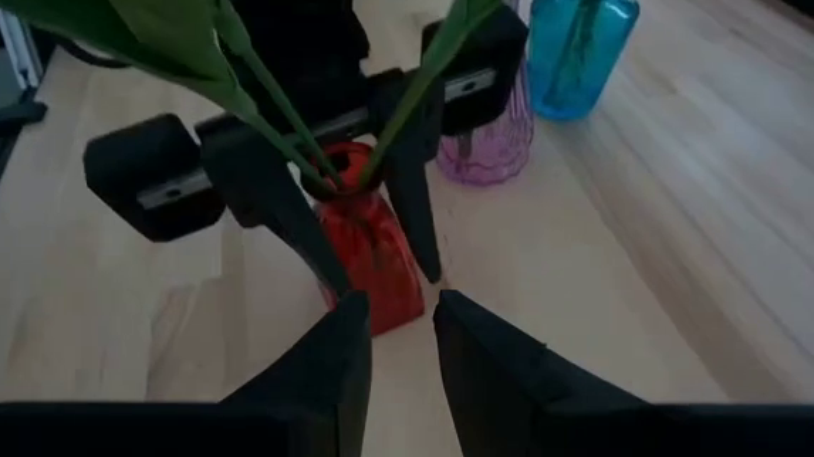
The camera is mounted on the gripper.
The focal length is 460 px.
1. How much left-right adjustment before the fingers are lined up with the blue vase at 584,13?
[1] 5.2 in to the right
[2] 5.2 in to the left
[1]
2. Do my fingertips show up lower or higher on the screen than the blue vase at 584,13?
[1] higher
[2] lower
[2]
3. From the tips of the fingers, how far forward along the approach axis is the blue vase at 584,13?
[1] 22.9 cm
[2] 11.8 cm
[1]
